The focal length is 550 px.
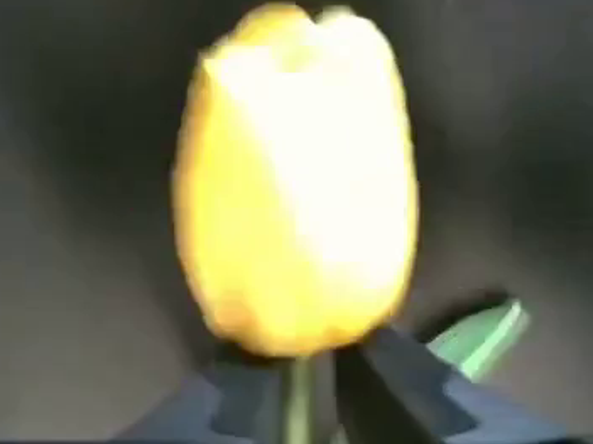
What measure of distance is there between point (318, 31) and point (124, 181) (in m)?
0.05

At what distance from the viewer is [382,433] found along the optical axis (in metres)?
0.07

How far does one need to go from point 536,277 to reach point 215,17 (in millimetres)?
81

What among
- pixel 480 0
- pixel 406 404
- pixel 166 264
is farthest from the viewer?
pixel 166 264

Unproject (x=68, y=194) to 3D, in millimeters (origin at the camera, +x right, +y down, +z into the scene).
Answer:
(-48, -6, 112)

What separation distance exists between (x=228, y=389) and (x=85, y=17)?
73 mm

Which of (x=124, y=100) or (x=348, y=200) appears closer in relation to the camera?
(x=348, y=200)

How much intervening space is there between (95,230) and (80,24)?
41mm

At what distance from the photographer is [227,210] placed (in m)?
0.08

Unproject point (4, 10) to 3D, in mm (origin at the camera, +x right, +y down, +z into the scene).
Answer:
(-54, -39, 100)

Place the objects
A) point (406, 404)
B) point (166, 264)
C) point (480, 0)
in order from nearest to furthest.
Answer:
1. point (406, 404)
2. point (480, 0)
3. point (166, 264)

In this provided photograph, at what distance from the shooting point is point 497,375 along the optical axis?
0.12 meters

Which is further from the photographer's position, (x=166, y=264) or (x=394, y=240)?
(x=166, y=264)

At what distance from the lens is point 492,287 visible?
4.57 inches

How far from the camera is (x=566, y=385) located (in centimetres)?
12.5

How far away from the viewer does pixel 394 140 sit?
0.269ft

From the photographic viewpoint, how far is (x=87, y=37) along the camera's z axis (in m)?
0.10

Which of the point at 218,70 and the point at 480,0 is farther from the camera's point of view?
the point at 480,0

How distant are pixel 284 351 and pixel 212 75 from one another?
0.04 m

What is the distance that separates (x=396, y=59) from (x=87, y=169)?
0.06m

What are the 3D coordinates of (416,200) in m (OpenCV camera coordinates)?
(0.023, -0.004, 0.110)

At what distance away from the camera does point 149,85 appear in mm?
104

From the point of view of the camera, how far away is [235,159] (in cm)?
7.4
